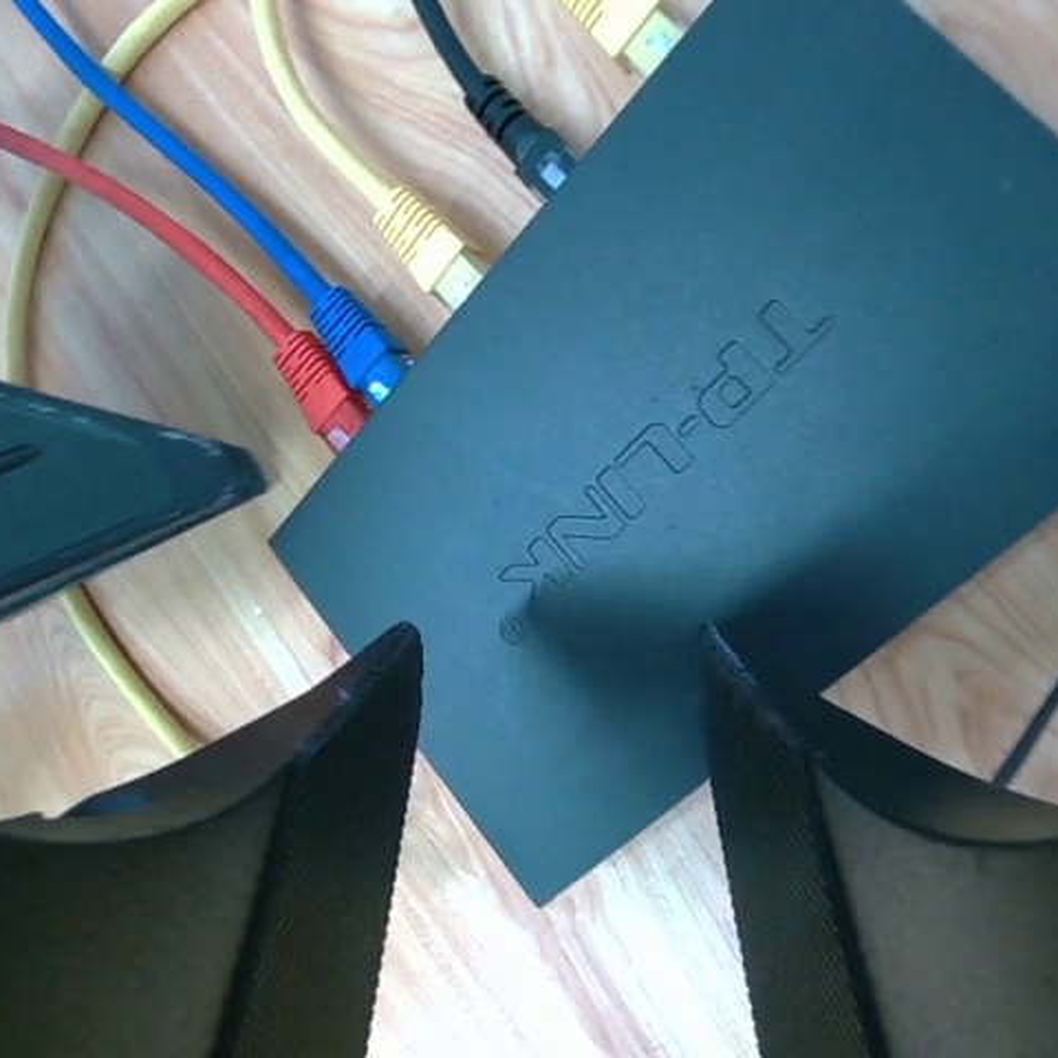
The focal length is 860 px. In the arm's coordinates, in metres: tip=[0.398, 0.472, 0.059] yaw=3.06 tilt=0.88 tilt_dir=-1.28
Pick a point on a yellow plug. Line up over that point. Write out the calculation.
Yellow plug: pixel (635, 34)
Going straight down, the gripper lands at: (587, 629)
Gap right in the image ≈ 0.007 m
Gap up in the image ≈ 0.110 m
Image right, in the arm's axes = (cos(yaw), sin(yaw)) = (cos(3.06), sin(3.06)) = (-0.997, 0.082)
Image up, in the arm's axes = (-sin(yaw), cos(yaw)) = (-0.082, -0.997)
Move = gap right * image right + gap up * image up = 0.007 * (-0.997, 0.082) + 0.110 * (-0.082, -0.997) = (-0.016, -0.109) m
Target = tip + move = (0.398, 0.472) + (-0.016, -0.109) = (0.382, 0.363) m
Distance to move = sqrt((-0.016)^2 + (-0.109)^2) = 0.110 m
Already lined up (within 0.02 m)? 0.110 >= 0.02, so no
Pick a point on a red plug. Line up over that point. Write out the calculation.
Red plug: pixel (333, 408)
Going straight down, the gripper lands at: (587, 629)
Gap right in the image ≈ -0.064 m
Gap up in the image ≈ 0.043 m
Image right, in the arm's axes = (cos(yaw), sin(yaw)) = (cos(3.06), sin(3.06)) = (-0.997, 0.082)
Image up, in the arm's axes = (-sin(yaw), cos(yaw)) = (-0.082, -0.997)
Move = gap right * image right + gap up * image up = -0.064 * (-0.997, 0.082) + 0.043 * (-0.082, -0.997) = (0.060, -0.048) m
Target = tip + move = (0.398, 0.472) + (0.060, -0.048) = (0.458, 0.424) m
Distance to move = sqrt(0.060^2 + (-0.048)^2) = 0.077 m
Already lined up (within 0.02 m)? 0.077 >= 0.02, so no
